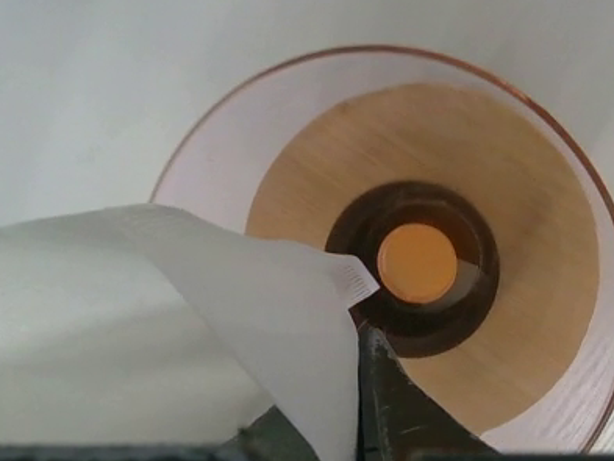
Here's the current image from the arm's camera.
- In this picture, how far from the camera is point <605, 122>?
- 31 centimeters.
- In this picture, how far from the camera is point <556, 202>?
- 19 centimeters.
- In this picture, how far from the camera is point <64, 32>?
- 41 centimeters.
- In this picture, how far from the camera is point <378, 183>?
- 21 centimeters.
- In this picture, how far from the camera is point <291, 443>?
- 8 centimeters.
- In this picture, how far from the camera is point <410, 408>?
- 9 centimeters.
